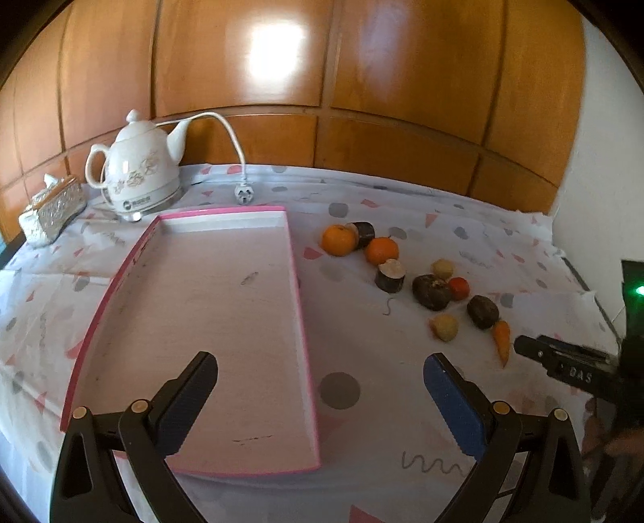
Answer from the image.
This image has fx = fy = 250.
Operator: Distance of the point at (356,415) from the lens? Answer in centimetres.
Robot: 15.7 centimetres.
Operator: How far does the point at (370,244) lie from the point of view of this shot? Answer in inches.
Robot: 11.4 inches.
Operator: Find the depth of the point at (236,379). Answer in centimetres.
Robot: 16.6 centimetres.
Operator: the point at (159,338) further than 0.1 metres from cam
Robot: Yes.
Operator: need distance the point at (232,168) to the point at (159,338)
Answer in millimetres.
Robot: 381 millimetres.
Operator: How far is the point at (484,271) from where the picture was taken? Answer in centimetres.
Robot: 32.9 centimetres.
